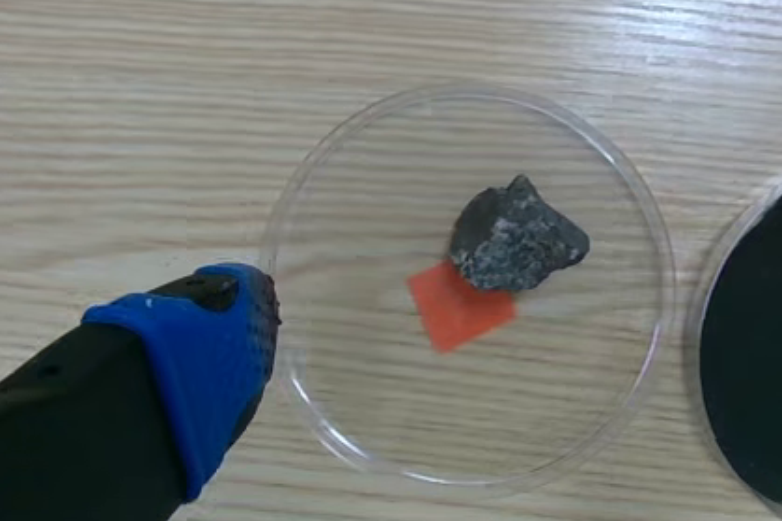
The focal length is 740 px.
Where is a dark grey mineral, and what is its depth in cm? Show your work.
Location: (512, 238)
Edges: (472, 284), (550, 206)
Apparent size = √((550 - 472)² + (284 - 206)²) = 110 px
Real size ≈ 2.6 cm
Depth = focal length × real size / apparent size = 740 × 2.6 / 110 = 17.5 cm
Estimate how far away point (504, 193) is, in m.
0.172
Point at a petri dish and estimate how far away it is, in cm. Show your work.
Location: (495, 415)
Edges: (444, 87), (495, 493)
Apparent size = √((495 - 444)² + (493 - 87)²) = 409 px
Real size ≈ 9.9 cm
Depth = focal length × real size / apparent size = 740 × 9.9 / 409 = 17.9 cm
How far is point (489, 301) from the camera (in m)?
0.177
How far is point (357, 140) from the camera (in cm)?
17.4
